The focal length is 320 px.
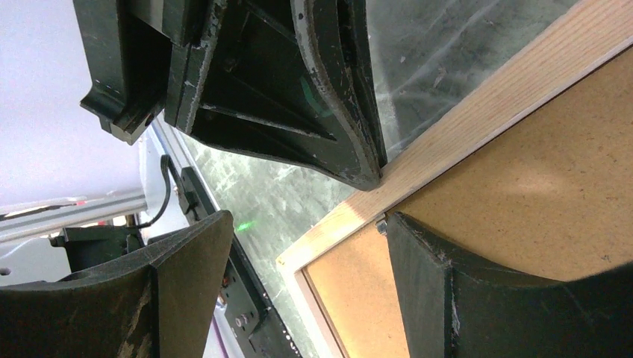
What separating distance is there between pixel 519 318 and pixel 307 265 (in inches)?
7.07

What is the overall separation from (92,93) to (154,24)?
0.04 m

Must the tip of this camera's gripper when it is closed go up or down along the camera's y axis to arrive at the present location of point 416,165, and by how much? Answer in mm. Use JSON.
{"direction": "up", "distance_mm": 23}

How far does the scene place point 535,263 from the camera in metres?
0.11

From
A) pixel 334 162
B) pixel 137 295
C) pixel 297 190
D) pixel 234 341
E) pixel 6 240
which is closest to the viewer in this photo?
pixel 137 295

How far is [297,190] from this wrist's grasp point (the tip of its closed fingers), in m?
0.08

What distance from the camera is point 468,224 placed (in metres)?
0.12

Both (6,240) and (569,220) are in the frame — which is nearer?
(569,220)

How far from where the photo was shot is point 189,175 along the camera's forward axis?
0.38m

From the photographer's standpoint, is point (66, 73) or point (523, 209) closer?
point (523, 209)

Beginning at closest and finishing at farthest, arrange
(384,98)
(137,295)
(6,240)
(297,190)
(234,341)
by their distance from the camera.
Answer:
(137,295) < (384,98) < (297,190) < (234,341) < (6,240)

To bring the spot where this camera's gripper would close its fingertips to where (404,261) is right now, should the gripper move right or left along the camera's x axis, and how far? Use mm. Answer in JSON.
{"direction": "right", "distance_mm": 36}

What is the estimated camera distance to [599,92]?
0.290 feet

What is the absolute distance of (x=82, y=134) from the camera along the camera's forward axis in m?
0.49

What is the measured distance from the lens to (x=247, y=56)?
0.10 meters

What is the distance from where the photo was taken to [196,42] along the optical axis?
78mm

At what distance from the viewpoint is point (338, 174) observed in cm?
13.9

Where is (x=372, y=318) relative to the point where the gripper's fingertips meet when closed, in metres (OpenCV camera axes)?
(0.034, 0.060, 0.031)

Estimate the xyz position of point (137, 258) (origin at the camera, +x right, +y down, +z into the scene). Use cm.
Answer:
(-5.1, 2.2, 8.9)

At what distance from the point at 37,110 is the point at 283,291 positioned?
1.403ft

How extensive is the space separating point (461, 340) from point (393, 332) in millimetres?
108

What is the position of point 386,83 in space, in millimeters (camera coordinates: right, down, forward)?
(30, -44, 153)

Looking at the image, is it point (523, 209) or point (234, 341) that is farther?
point (234, 341)

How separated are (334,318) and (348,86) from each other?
162 millimetres

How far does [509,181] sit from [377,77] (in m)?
0.08

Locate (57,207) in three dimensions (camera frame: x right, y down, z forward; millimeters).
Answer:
(-472, 54, 570)

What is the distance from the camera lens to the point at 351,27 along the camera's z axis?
9.5 centimetres
